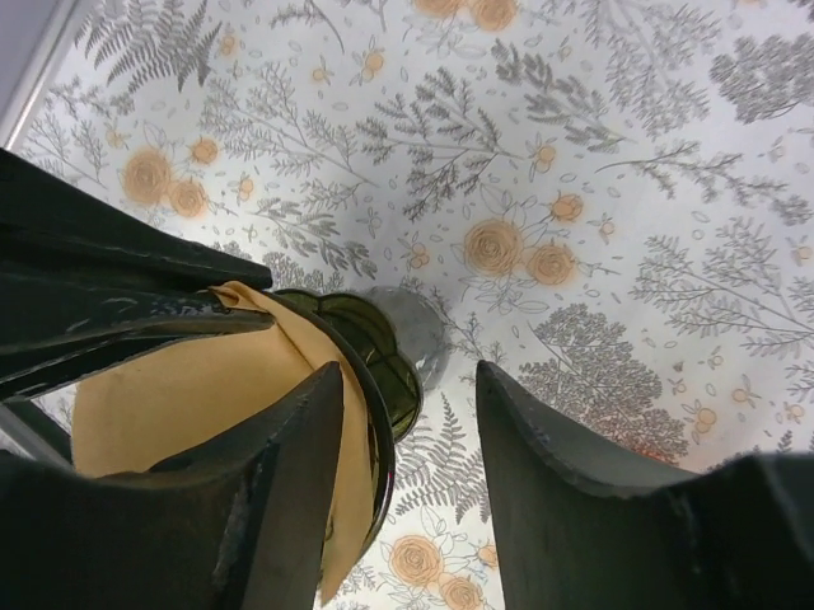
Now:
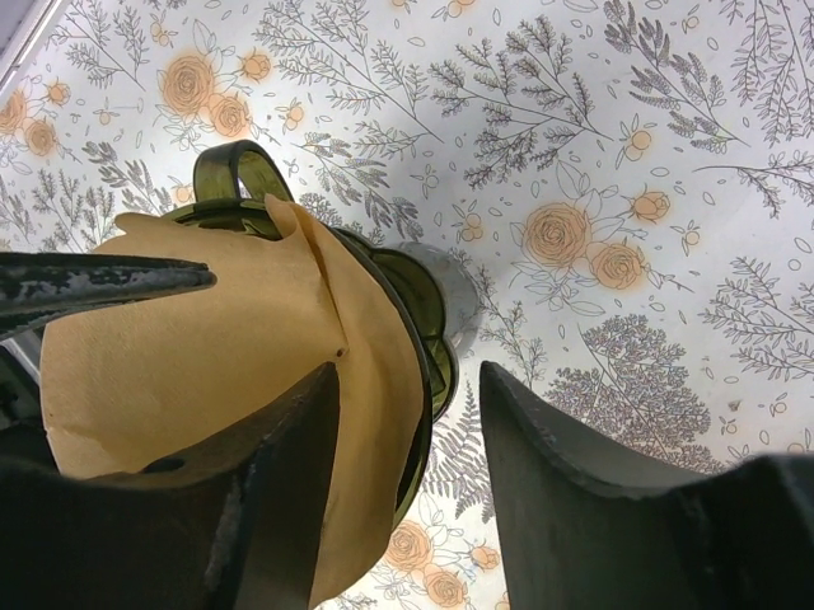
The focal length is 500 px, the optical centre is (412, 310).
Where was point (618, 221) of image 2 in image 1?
[543, 226]
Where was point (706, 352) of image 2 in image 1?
[643, 324]
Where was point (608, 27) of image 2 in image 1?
[498, 67]
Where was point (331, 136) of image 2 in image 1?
[280, 199]
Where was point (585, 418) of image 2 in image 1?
[553, 405]
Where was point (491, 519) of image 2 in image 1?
[489, 518]
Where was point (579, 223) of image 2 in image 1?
[510, 233]
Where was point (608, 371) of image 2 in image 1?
[563, 359]
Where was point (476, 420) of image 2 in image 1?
[457, 426]
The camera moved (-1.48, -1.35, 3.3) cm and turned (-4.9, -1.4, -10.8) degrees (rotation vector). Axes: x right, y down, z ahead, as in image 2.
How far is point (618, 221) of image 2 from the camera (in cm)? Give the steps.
Same point in image 1: (543, 226)
Lens distortion: small
With the camera's turn undone = (543, 226) rotated by (4.9, 1.4, 10.8) degrees = (576, 209)
Parallax in x = 576 - 618 = -42 px
Pixels from centre = 576 - 412 = 164 px
Depth = (focal length × move right - pixels from centre × move ahead) / parallax = (500 × (-1.48) - 164 × 3.3) / (-42) = (-740 - 541.2) / (-42) = -1281.2 / (-42) = 30.5 cm
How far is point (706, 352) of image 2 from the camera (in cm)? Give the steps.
Same point in image 1: (643, 324)
Lens distortion: small
With the camera's turn undone = (643, 324) rotated by (4.9, 1.4, 10.8) degrees = (655, 326)
Parallax in x = 655 - 706 = -51 px
Pixels from centre = 655 - 412 = 243 px
Depth = (focal length × move right - pixels from centre × move ahead) / parallax = (500 × (-1.48) - 243 × 3.3) / (-51) = (-740 - 801.9) / (-51) = -1541.9 / (-51) = 30.2 cm
